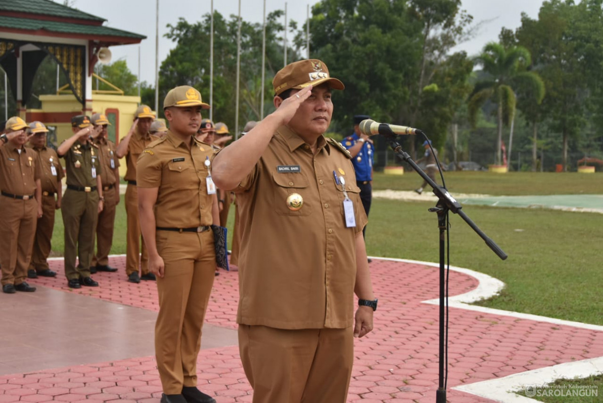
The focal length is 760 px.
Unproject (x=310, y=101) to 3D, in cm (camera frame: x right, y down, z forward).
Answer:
(4, -45, 345)

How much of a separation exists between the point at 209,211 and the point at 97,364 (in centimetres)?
170

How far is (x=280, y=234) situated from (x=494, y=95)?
53222 mm

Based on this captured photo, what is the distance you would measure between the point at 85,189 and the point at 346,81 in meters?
41.2

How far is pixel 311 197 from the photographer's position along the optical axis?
3459 mm

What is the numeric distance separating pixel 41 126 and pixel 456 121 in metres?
62.2

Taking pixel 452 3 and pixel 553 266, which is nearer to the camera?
pixel 553 266

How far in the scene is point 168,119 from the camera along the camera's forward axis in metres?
5.64

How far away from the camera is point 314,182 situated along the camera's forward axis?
3502mm

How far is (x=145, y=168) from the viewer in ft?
18.2

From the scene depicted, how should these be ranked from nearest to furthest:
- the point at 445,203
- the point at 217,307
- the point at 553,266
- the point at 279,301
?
1. the point at 279,301
2. the point at 445,203
3. the point at 217,307
4. the point at 553,266

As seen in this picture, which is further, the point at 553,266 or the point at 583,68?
the point at 583,68

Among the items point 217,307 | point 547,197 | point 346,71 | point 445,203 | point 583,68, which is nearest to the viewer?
point 445,203

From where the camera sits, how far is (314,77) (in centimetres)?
344

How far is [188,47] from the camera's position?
52.6 metres

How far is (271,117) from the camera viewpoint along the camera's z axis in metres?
3.25

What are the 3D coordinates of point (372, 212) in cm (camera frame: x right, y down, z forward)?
(208, 31, 2223)

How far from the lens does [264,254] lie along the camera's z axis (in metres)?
3.40

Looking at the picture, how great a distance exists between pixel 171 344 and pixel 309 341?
6.68 feet

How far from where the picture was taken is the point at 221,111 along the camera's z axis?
52.7 m

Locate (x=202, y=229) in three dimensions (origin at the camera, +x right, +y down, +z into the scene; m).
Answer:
(-0.72, 0.20, 5.57)

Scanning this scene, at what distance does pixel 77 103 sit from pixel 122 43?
7434 mm

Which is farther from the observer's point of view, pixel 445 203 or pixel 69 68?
pixel 69 68
